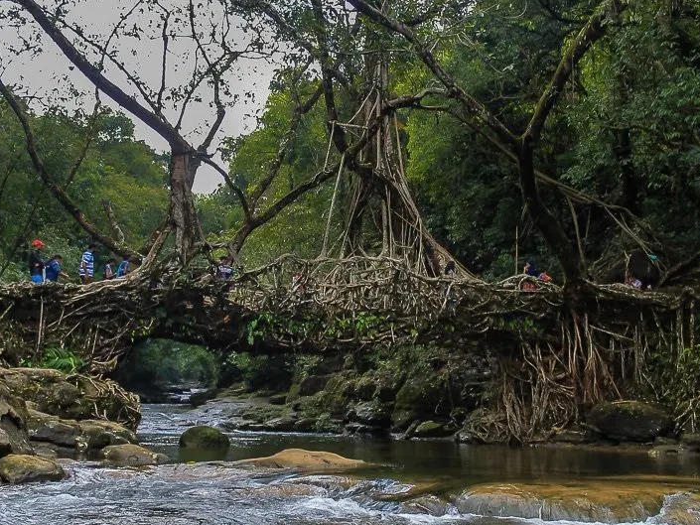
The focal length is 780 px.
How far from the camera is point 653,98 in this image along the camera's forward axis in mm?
14575

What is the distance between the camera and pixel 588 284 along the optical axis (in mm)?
15577

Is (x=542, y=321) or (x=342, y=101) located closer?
(x=542, y=321)

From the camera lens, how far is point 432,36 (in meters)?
14.2

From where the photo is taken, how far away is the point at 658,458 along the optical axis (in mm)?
13084

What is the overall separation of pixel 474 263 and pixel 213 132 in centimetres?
943

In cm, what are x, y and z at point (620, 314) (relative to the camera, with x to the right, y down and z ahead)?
(565, 108, 1626)

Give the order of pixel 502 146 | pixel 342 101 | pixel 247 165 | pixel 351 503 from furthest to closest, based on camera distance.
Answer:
pixel 247 165, pixel 342 101, pixel 502 146, pixel 351 503

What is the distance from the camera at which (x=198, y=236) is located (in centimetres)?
1653

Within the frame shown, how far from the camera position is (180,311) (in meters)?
16.6

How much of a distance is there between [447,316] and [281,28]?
6753mm

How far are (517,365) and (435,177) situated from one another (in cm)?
765

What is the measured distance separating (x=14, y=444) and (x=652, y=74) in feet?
43.1

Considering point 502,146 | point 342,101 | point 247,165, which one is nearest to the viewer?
point 502,146

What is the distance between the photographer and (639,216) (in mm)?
20018

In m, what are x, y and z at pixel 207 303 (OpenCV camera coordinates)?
(-3.00, 0.86, 16.51)

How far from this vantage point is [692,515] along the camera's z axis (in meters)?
6.98

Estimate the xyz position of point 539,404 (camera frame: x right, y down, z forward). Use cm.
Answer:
(409, 306, 1679)

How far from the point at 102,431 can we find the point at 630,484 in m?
8.29

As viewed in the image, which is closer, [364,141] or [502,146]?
[502,146]

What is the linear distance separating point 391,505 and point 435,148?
15607 millimetres

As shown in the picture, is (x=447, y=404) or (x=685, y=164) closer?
(x=685, y=164)

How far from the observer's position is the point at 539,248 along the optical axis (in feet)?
69.8
